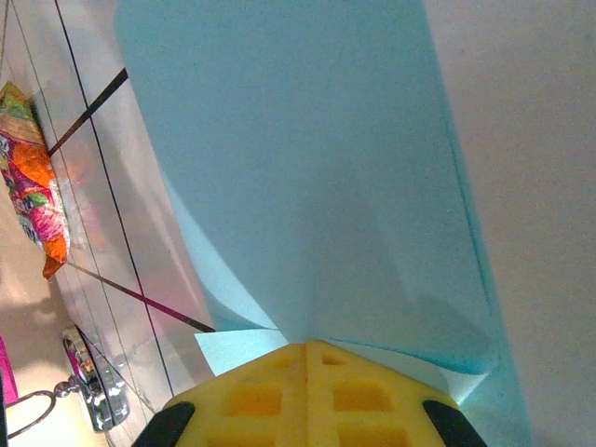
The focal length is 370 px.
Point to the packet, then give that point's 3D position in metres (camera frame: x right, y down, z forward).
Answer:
(33,177), at (-0.205, -0.039, 0.282)

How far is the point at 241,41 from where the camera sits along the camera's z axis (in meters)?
0.079

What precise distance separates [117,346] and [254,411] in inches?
10.87

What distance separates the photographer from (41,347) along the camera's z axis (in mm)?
565

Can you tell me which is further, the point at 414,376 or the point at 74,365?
the point at 74,365

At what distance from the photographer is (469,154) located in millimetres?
51

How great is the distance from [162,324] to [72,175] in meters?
0.136

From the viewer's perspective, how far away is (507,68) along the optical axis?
0.149ft

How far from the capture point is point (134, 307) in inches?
8.72

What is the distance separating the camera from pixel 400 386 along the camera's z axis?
67mm

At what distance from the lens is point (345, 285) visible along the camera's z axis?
0.259 feet

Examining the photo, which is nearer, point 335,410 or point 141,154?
point 335,410

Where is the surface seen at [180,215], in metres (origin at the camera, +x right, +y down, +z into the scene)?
(-0.040, -0.004, 0.124)

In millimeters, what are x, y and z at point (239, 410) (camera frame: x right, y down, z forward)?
(-11, 35, 71)

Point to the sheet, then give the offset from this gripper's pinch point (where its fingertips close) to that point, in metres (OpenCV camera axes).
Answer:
(308, 167), offset (0.000, -0.047, -0.018)

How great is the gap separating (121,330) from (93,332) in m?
0.151

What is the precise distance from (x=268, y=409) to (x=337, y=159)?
50 millimetres

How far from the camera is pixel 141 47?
4.41 inches

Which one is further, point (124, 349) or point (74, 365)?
point (74, 365)
